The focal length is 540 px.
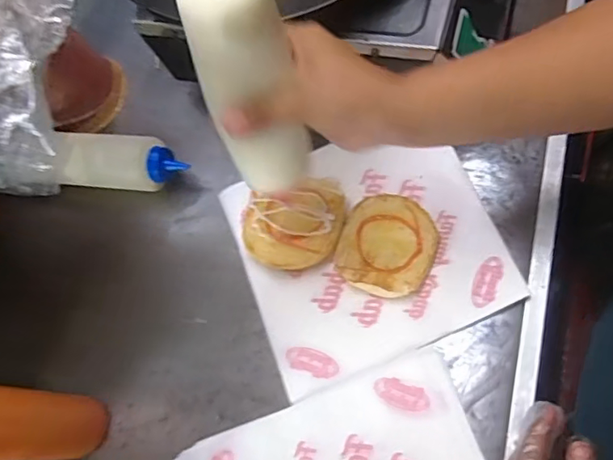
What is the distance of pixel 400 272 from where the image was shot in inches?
20.85

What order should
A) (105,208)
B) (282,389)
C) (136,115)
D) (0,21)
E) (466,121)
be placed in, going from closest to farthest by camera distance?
(0,21) < (466,121) < (282,389) < (105,208) < (136,115)

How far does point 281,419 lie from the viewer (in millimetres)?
521

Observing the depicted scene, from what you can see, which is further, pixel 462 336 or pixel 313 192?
pixel 313 192

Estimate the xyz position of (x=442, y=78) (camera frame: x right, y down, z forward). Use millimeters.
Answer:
(104, -115, 404)

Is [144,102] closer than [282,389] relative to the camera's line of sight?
No

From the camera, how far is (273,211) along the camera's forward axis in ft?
1.899

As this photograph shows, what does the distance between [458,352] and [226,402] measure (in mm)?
233

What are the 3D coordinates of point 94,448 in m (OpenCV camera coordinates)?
(-0.203, 0.215, 0.566)

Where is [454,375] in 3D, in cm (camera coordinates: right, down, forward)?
(13.9, 13.7, 49.1)

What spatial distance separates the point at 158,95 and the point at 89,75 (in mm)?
79

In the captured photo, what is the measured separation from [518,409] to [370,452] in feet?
0.462

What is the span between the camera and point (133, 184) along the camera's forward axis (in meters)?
0.662

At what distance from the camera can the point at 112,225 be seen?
26.98 inches

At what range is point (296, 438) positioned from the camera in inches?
20.09

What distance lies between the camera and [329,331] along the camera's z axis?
1.780 feet

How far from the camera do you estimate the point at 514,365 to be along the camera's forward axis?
47.9 centimetres

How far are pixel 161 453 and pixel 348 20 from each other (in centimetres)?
46.2

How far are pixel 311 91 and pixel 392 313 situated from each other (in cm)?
23.5

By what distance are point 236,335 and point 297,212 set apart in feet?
0.465

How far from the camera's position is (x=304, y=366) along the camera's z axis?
534mm

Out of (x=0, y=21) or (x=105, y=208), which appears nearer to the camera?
(x=0, y=21)

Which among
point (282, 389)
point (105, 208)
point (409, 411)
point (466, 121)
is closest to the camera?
point (466, 121)
